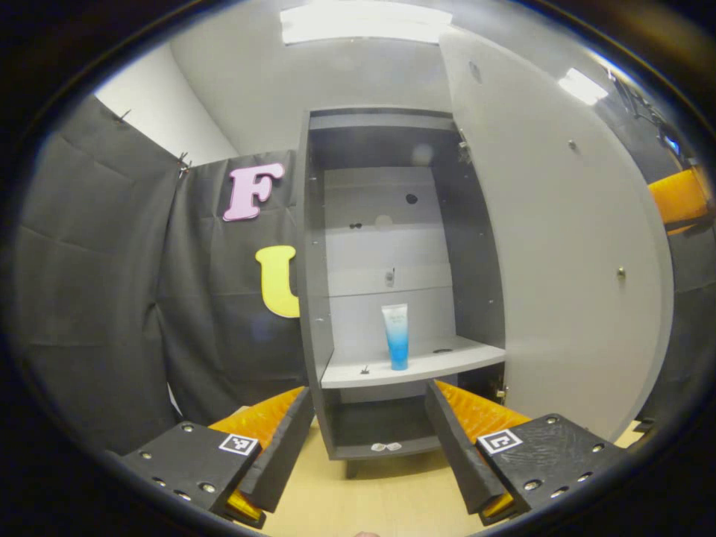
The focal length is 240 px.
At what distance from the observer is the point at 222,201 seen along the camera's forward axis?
102.9 cm

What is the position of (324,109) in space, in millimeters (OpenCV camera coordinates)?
(-92, -464, 479)

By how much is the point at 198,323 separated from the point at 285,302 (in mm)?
451

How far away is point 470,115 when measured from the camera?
1.344 feet

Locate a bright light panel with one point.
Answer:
(361, 22)

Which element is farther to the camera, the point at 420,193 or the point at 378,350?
the point at 420,193

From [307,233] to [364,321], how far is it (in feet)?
1.204

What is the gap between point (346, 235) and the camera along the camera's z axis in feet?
2.406

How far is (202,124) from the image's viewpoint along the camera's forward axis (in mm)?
1555

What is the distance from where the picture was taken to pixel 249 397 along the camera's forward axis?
34.55 inches

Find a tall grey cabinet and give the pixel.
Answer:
[314,297]

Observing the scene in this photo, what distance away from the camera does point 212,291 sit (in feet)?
3.047

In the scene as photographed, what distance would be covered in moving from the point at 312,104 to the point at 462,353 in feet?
8.599

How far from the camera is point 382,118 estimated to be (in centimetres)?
49.7

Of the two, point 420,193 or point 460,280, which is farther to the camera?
point 420,193

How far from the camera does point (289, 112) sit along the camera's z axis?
6.312ft

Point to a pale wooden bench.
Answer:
(369, 497)

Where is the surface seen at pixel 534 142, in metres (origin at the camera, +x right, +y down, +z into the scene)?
(0.281, -0.234, 0.251)

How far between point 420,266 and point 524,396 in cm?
51.4

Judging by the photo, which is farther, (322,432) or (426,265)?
(426,265)

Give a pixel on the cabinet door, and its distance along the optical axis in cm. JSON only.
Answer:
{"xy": [563, 246], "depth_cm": 24.4}
